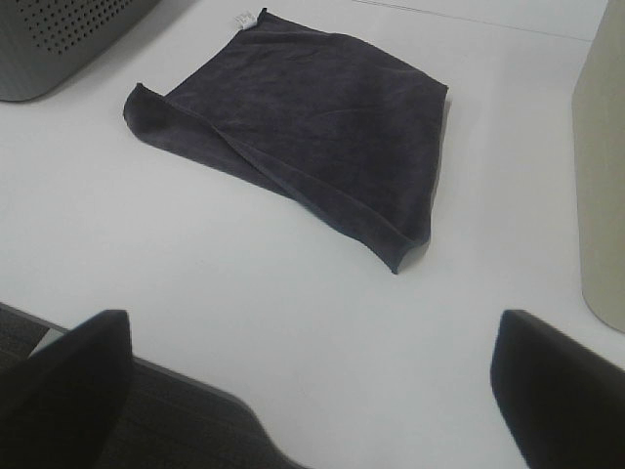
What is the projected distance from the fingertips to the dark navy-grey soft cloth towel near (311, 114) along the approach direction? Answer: About 0.436 m.
